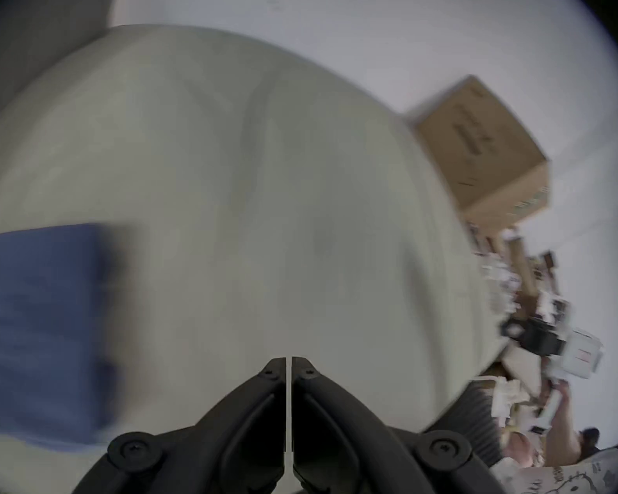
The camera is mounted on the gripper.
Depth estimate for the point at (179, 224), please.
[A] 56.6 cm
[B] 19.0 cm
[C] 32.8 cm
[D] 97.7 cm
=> B
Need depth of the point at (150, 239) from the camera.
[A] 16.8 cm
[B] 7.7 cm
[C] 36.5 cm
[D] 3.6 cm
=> A
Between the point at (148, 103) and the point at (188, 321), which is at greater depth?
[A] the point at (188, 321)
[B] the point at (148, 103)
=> B
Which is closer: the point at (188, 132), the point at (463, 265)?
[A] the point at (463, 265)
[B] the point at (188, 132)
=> B
